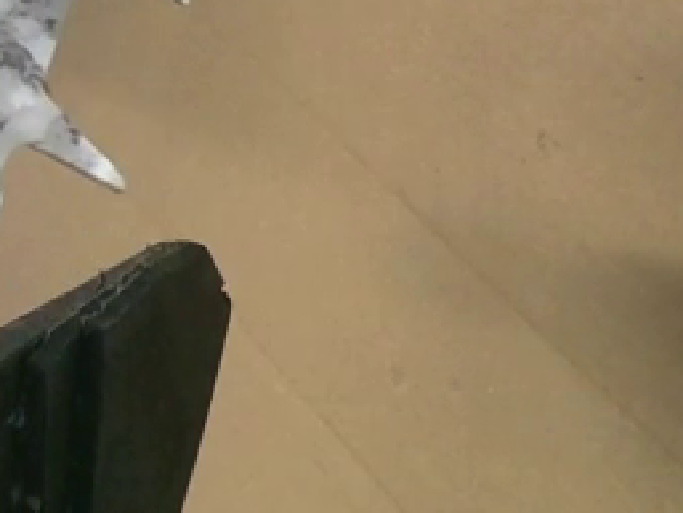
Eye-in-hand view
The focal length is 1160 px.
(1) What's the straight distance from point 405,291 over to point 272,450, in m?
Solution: It comes to 0.054m.
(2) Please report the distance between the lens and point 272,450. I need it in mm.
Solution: Approximately 258mm.
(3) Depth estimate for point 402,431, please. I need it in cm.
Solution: That's 22.9cm.
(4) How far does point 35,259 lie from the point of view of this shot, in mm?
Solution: Roughly 318mm from the viewpoint.
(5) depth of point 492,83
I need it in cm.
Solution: It's about 20.3cm away.
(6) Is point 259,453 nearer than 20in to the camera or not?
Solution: yes
